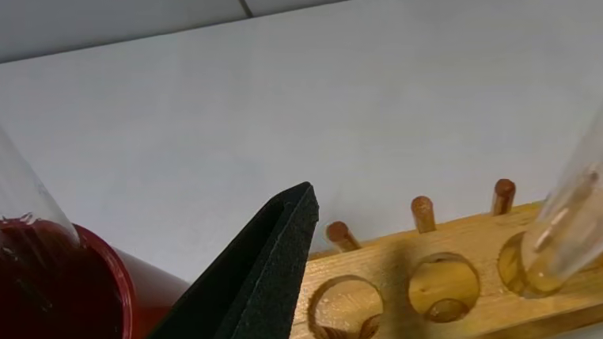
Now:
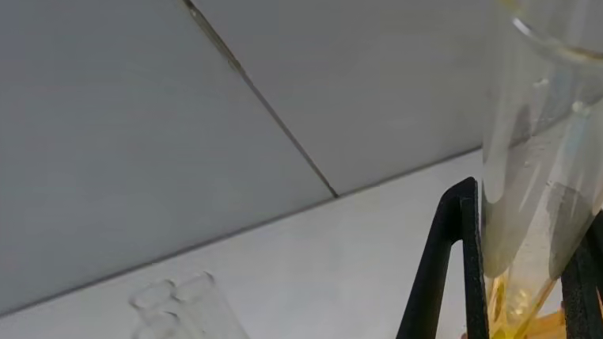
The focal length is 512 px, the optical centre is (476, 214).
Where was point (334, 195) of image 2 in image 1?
[248, 13]
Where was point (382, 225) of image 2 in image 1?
[307, 61]
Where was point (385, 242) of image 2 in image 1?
[309, 85]
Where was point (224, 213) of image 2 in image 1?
[63, 6]
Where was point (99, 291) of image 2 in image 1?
out of view
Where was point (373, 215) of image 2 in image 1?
[296, 47]
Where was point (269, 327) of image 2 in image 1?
[123, 182]
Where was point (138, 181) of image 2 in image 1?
out of view
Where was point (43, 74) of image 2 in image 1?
out of view
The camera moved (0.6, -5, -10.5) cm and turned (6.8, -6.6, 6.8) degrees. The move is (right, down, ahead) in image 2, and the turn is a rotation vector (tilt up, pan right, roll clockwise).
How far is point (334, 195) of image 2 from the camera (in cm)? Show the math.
Same point in image 1: (248, 13)
Lens distortion: small
Without the rotation = (248, 13) rotated by (-6.8, 6.6, -6.8) degrees = (305, 110)
Disparity in y = 110 − 195 = -85 px
Pixels from centre = 110 − 214 = -104 px
Depth = (focal length × move down − pixels from centre × move ahead) ÷ disparity = (512 × (-5) − (-104) × (-10.5)) ÷ (-85) = (-2560 − 1092) ÷ (-85) = -3652 ÷ (-85) = 43.0 cm
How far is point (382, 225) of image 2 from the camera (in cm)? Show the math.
Same point in image 1: (307, 61)
Lens distortion: small
Without the rotation = (307, 61) rotated by (-6.8, 6.6, -6.8) degrees = (361, 145)
Disparity in y = 145 − 225 = -80 px
Pixels from centre = 145 − 214 = -69 px
Depth = (focal length × move down − pixels from centre × move ahead) ÷ disparity = (512 × (-5) − (-69) × (-10.5)) ÷ (-80) = (-2560 − 724.5) ÷ (-80) = -3284.5 ÷ (-80) = 41.1 cm
